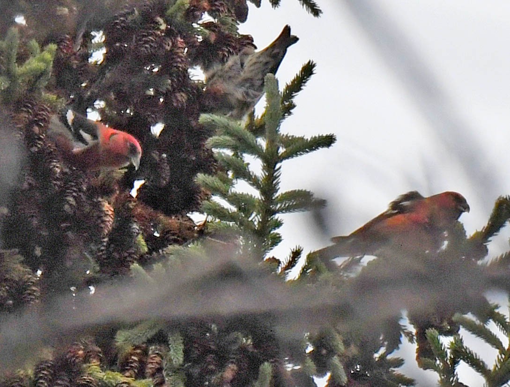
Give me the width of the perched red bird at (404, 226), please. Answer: 52 millimeters
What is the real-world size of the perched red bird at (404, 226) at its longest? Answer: 148 millimeters
